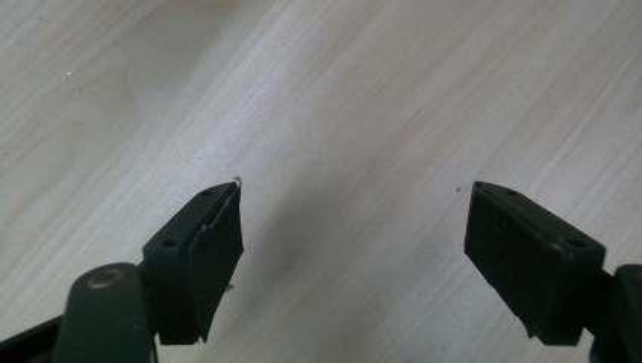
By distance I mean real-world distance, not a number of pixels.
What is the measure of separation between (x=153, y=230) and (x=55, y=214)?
0.135ft

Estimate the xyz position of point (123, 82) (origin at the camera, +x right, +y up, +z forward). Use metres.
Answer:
(-0.085, 0.043, 0.140)

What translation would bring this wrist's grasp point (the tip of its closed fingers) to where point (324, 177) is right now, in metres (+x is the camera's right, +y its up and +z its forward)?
(-0.008, 0.009, 0.031)

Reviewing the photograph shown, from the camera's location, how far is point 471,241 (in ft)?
0.32

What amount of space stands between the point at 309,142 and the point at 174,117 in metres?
0.06

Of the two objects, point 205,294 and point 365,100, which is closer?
point 205,294

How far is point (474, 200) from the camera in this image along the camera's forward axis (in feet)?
0.31

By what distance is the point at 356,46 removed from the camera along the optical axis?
0.481 ft

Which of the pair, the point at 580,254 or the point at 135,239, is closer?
the point at 580,254

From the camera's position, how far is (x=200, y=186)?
0.463 ft

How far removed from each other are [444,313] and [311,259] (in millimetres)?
64

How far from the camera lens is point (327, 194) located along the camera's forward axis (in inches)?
5.67

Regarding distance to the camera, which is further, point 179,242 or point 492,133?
point 492,133

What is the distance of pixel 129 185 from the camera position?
13.9 centimetres

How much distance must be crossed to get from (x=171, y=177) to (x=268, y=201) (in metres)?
0.04

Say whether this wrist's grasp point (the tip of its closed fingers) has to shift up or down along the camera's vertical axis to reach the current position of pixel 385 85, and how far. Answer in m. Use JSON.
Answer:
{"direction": "up", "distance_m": 0.051}

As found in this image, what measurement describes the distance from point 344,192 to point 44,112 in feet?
0.43

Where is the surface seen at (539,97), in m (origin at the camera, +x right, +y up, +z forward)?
(0.101, 0.039, 0.151)

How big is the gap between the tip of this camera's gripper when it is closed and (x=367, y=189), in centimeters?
3.4

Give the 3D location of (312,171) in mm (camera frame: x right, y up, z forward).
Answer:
(-4, 4, 144)

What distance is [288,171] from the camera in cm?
14.3

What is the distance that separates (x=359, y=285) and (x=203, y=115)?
100mm

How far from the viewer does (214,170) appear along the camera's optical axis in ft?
0.46

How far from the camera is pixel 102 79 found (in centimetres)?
13.9

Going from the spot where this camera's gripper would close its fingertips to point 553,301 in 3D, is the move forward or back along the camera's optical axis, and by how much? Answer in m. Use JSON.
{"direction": "back", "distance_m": 0.046}
